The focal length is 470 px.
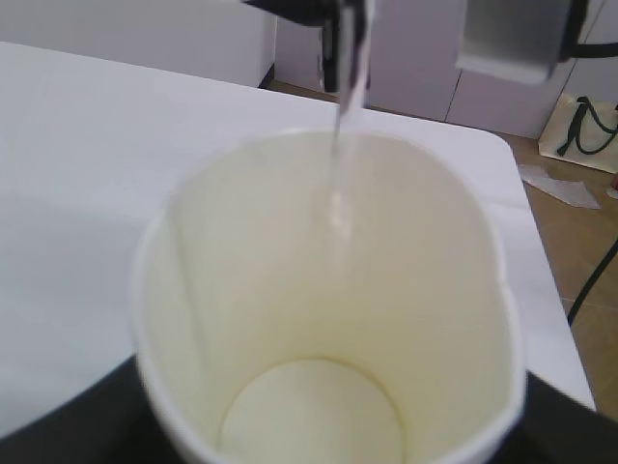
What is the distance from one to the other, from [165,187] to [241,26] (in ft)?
4.318

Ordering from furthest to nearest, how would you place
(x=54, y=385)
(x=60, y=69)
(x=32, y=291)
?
1. (x=60, y=69)
2. (x=32, y=291)
3. (x=54, y=385)

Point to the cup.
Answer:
(261,251)

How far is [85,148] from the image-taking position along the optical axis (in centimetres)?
38.4

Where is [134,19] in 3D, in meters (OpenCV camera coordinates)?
(-0.320, -0.360, 0.880)

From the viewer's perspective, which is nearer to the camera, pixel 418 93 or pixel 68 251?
pixel 68 251

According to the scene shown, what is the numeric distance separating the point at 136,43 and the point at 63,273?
0.746 metres

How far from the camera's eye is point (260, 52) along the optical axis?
1.842m

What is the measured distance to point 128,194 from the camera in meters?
0.346

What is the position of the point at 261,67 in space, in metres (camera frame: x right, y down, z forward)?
(-0.193, -0.597, 1.910)

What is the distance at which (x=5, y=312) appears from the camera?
256mm

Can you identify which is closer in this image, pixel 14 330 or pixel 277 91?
pixel 14 330

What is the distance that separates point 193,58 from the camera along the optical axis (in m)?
1.197

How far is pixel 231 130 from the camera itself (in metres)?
0.435

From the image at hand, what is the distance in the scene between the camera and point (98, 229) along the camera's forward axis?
314mm

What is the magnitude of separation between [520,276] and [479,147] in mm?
174

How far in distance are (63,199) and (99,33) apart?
56.2cm

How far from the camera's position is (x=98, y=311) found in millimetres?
264
